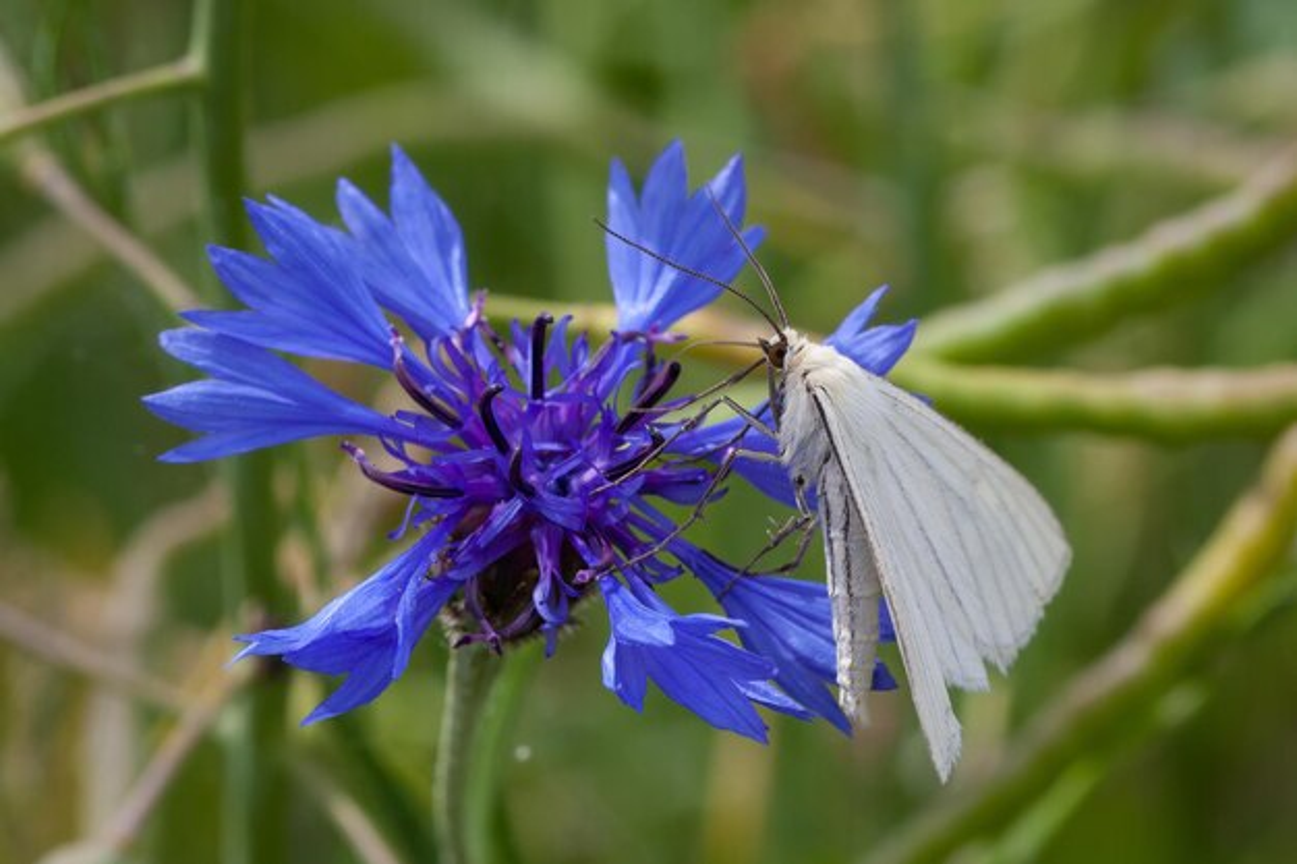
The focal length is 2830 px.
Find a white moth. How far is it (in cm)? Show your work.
Pixel: (904, 523)
Opposite edges: (713, 199), (987, 684)
Size in pixels = √((987 - 713)² + (684 - 199)²) = 557 px
True size ≈ 2.6 cm
Distance = focal length × true size / size in pixels = 2830 × 2.6 / 557 = 13.2 cm
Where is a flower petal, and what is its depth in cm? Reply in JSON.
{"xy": [363, 630], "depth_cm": 11.9}
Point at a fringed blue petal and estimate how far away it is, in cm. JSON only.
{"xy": [672, 241], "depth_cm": 13.8}
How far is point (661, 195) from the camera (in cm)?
13.7
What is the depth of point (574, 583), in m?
0.125
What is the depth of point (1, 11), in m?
0.157
